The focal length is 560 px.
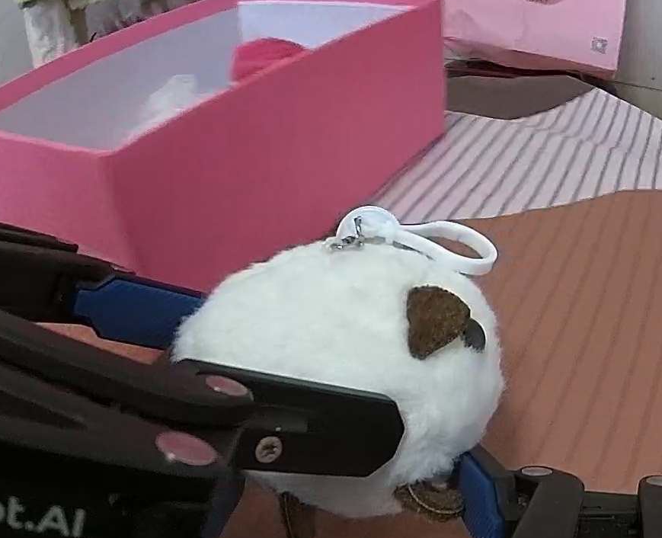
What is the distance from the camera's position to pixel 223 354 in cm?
12.2

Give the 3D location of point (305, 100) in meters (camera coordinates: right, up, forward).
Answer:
(-0.013, 0.082, 0.268)

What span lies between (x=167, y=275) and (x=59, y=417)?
17.1cm

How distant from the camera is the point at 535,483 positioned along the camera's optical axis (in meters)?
0.09

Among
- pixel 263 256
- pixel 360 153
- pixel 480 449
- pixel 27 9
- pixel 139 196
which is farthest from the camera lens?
pixel 27 9

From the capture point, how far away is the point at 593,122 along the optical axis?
1.525ft

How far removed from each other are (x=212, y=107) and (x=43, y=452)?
0.19 metres

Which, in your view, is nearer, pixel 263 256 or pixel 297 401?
pixel 297 401

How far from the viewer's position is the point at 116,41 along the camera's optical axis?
1.253 feet

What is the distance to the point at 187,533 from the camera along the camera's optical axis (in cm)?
6.7

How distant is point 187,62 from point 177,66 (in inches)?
0.48

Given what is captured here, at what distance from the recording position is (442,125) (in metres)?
0.42

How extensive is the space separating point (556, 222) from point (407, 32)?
148mm

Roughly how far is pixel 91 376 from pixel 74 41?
118.3 centimetres

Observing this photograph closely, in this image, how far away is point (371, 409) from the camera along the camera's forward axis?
0.347 feet

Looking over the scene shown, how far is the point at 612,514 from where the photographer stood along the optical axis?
0.08m

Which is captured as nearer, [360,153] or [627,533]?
[627,533]

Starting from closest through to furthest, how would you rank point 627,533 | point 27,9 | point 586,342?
point 627,533 < point 586,342 < point 27,9

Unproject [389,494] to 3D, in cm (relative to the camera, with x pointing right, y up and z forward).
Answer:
(1.3, -4.8, 11.5)

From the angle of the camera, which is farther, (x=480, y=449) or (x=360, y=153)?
(x=360, y=153)

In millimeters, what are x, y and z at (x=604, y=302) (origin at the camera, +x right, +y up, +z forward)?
(135, -15, 259)

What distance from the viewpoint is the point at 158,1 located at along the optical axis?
1.35 metres

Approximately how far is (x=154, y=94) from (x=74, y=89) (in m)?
0.07
